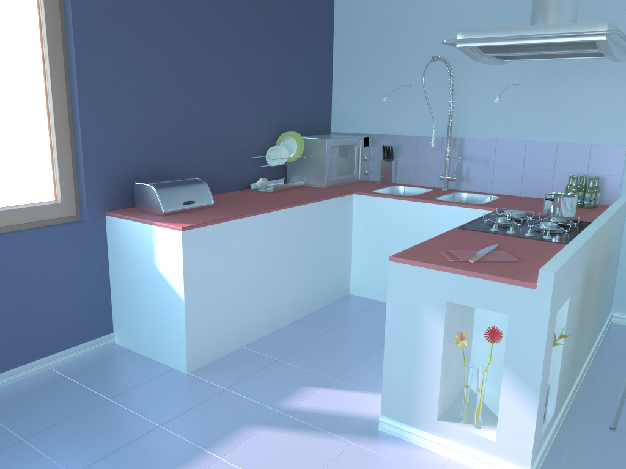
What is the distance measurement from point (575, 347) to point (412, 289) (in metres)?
0.90

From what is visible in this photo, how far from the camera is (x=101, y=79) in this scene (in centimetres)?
275

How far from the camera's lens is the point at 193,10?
124 inches

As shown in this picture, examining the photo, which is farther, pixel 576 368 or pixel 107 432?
pixel 576 368

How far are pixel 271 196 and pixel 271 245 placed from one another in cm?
47

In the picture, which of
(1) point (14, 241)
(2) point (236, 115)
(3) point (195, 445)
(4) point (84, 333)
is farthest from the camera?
(2) point (236, 115)

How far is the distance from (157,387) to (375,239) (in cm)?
178

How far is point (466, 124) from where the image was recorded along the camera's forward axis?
151 inches

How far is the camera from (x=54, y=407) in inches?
94.0

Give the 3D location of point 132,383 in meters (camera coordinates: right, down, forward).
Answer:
(-0.87, 0.72, 2.61)

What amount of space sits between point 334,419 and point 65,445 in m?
1.08

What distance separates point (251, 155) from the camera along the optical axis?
374cm

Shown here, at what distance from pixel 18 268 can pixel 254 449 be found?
4.61ft

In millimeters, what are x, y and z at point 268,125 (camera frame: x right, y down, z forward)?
(-318, -773, 3838)

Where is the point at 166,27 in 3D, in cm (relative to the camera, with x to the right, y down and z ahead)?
(-82, -115, 302)

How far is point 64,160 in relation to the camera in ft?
8.84

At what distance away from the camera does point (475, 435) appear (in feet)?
6.64

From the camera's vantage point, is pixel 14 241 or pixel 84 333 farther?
pixel 84 333

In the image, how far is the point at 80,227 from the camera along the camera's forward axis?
277 cm

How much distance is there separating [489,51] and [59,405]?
98.8 inches

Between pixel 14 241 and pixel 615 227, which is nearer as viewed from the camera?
pixel 14 241

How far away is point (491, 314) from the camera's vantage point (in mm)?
2267

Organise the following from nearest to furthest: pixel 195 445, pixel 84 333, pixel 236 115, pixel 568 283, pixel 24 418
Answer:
pixel 568 283, pixel 195 445, pixel 24 418, pixel 84 333, pixel 236 115
